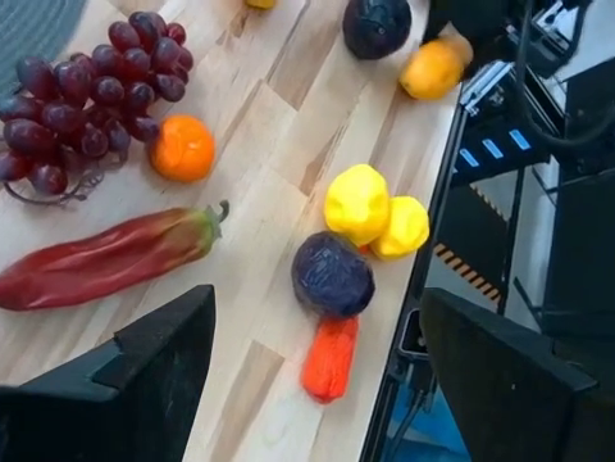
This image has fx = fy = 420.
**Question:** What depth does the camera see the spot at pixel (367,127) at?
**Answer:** 0.41 m.

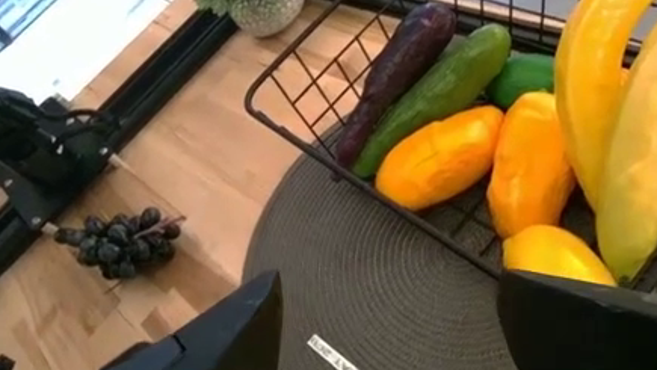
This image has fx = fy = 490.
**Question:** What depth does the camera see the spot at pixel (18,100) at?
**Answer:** 0.53 m.

